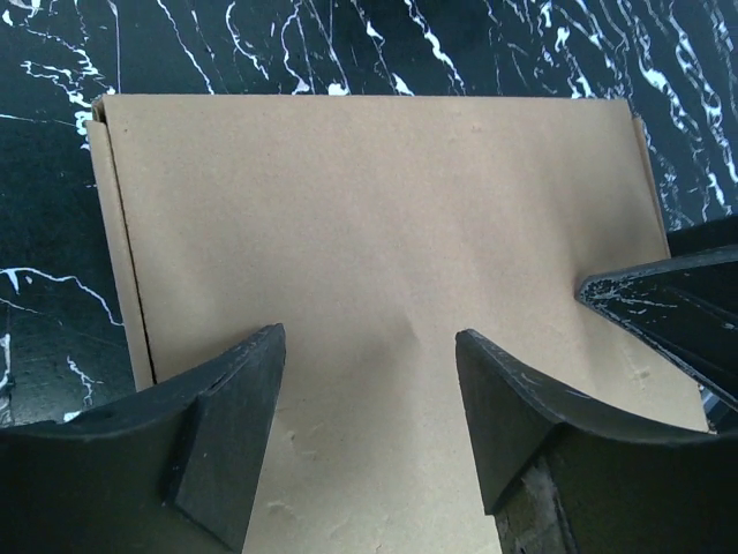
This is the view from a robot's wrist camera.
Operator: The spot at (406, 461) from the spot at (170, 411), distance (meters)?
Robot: 0.109
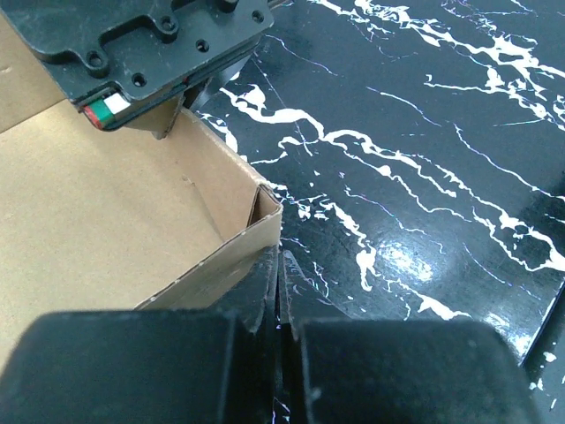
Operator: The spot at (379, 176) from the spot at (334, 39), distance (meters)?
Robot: 0.123
